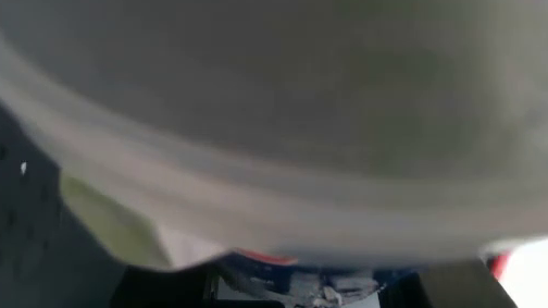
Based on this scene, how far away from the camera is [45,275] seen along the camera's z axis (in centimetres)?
26.8

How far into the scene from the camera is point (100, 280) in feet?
0.888

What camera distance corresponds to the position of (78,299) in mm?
262

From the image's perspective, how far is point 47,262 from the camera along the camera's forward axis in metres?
0.273

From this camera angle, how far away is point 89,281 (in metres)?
0.269
